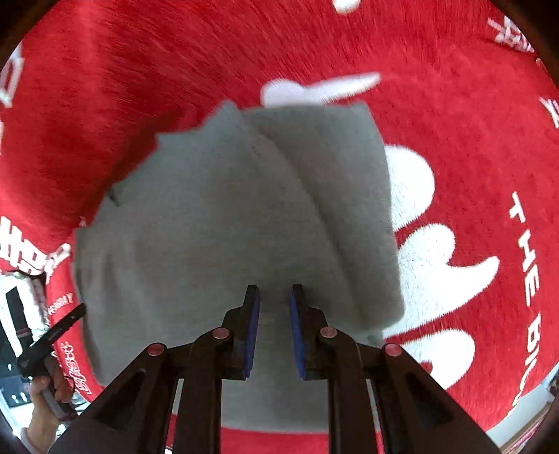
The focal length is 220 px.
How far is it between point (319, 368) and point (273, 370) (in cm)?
7.7

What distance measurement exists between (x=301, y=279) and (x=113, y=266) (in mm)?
196

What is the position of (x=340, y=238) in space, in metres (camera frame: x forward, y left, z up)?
(0.133, -0.041, 0.000)

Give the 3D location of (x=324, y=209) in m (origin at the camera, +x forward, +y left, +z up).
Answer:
(0.138, -0.032, 0.019)

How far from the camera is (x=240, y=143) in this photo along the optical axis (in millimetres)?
159

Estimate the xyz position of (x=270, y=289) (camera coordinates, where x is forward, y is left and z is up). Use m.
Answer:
(0.139, 0.004, -0.034)

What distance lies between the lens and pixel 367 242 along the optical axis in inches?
5.08

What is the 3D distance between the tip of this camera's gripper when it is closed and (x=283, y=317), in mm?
17

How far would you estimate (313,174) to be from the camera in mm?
143

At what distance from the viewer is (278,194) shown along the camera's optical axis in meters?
0.146

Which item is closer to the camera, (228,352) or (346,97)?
(228,352)

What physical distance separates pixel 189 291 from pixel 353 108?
19.5 centimetres

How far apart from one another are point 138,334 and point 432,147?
309 mm

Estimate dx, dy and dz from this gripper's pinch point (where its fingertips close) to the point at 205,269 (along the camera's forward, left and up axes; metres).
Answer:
(0.024, 0.053, 0.014)

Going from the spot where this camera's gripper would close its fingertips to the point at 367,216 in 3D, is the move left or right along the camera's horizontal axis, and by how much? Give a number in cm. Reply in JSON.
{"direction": "right", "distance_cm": 5.9}

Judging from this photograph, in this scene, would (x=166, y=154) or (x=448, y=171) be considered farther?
(x=166, y=154)

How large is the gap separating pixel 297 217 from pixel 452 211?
119 millimetres

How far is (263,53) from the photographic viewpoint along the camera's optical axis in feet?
0.521

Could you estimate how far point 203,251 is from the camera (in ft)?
0.511

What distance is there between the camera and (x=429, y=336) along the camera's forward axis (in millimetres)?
113

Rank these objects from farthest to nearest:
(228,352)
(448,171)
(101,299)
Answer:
(101,299) → (448,171) → (228,352)

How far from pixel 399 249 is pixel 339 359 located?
3.80 inches

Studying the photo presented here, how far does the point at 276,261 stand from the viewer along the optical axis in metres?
0.140

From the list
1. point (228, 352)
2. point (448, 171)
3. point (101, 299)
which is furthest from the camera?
point (101, 299)

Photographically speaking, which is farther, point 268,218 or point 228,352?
point 268,218

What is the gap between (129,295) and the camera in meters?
0.170

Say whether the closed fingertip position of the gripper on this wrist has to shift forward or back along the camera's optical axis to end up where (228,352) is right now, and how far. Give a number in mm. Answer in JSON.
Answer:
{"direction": "back", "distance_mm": 54}
